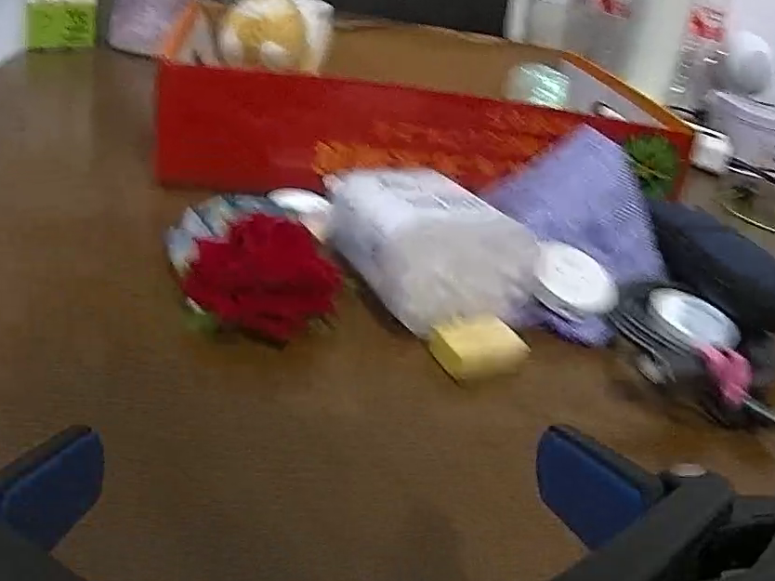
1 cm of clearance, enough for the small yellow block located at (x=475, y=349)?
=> No.
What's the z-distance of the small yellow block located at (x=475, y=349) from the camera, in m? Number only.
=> 0.252
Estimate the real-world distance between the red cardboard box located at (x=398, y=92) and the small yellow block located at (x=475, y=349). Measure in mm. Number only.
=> 156
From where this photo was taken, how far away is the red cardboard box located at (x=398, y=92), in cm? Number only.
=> 35.2
